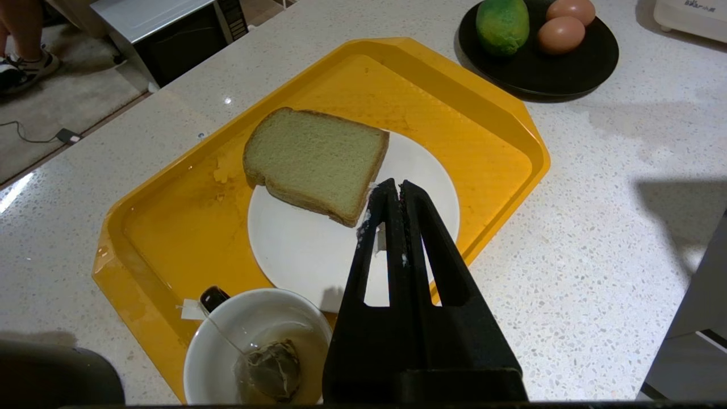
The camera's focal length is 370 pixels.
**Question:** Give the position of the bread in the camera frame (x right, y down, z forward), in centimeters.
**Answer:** (-5.1, -5.9, 37.8)

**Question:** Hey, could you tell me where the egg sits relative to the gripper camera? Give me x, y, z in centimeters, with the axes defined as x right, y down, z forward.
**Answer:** (24.9, -22.2, 45.2)

